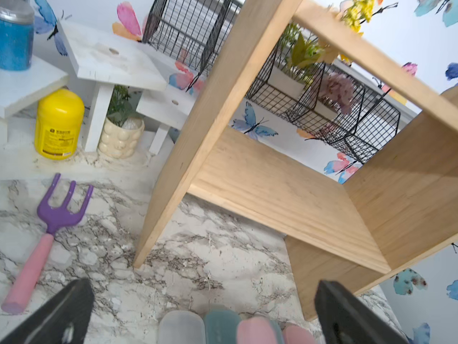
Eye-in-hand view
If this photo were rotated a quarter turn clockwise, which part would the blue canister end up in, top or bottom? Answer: Top.
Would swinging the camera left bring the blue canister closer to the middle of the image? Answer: Yes.
